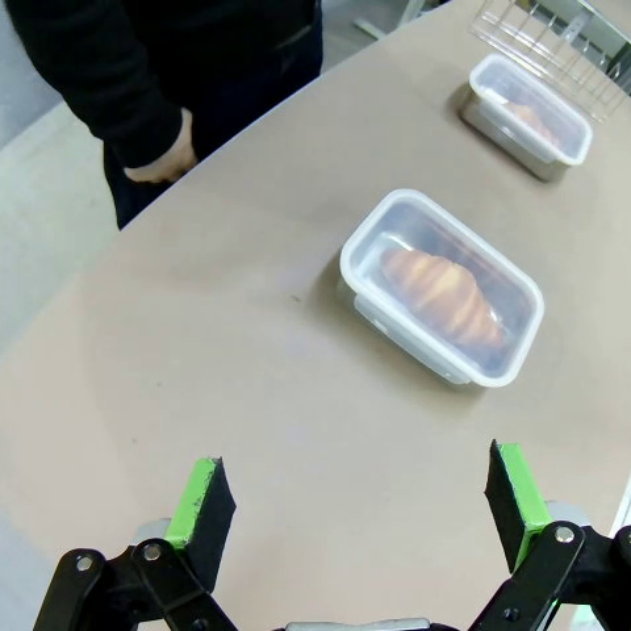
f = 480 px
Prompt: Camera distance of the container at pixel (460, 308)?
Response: ~0.440 m.

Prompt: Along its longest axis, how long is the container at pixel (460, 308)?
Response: ~0.191 m.

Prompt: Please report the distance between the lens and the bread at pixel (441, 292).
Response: ~0.438 m.

